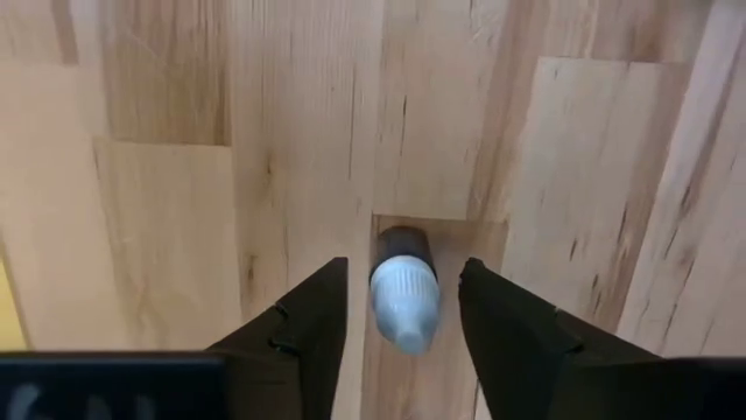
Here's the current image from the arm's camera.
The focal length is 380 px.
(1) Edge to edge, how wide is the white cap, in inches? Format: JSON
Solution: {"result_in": 0.6}
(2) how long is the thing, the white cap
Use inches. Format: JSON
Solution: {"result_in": 0.9}
